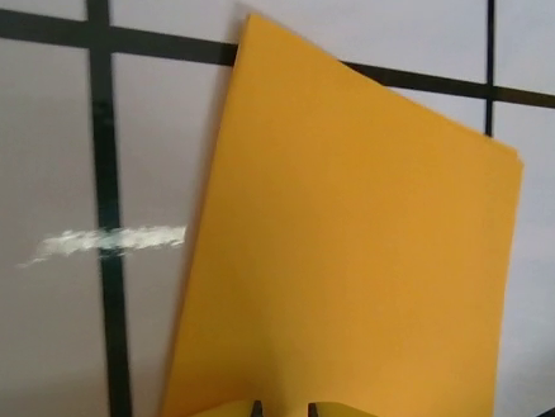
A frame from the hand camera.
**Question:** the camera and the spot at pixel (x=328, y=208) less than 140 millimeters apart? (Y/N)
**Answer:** Y.

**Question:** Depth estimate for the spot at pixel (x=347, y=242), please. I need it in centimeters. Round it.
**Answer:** About 11 centimeters.

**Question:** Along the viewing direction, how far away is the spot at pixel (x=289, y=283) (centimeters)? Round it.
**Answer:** About 10 centimeters.

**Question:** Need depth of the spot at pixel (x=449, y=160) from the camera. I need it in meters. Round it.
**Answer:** About 0.13 meters.

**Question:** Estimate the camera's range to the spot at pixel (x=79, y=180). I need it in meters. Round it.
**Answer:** About 0.08 meters.

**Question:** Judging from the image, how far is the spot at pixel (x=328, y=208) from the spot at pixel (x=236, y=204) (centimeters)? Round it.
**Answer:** About 2 centimeters.

